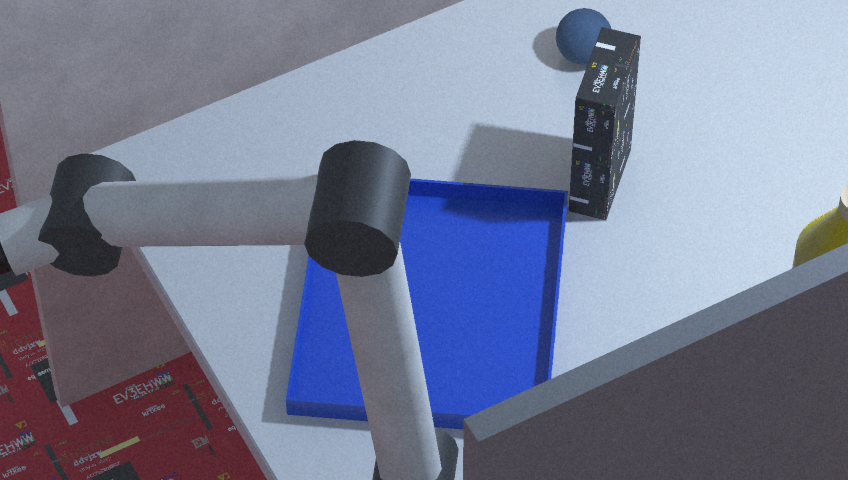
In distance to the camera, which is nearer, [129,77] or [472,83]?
[472,83]

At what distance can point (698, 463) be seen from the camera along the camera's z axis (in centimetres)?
197.1

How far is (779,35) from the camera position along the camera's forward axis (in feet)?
9.124

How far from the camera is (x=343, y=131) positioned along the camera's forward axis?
271.0cm

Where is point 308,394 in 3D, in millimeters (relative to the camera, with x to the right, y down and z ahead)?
(-106, 142, 2521)

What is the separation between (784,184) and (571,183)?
217 millimetres

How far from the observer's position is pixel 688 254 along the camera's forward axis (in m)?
2.618

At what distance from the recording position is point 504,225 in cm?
263.6

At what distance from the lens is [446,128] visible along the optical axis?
2.711 metres

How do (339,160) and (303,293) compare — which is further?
(303,293)

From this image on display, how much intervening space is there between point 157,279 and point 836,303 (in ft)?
2.923

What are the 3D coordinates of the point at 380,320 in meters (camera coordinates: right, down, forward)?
(-0.033, 0.060, 2.058)

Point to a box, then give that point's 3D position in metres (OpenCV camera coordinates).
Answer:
(603, 122), at (0.165, -0.108, 2.526)

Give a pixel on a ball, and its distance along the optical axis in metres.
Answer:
(579, 34), 2.716 metres

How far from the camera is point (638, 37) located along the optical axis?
100.53 inches

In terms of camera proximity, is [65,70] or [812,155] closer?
[812,155]

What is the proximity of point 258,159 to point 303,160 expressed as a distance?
0.044m

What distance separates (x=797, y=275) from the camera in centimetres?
186.5

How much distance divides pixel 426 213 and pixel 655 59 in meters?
0.302
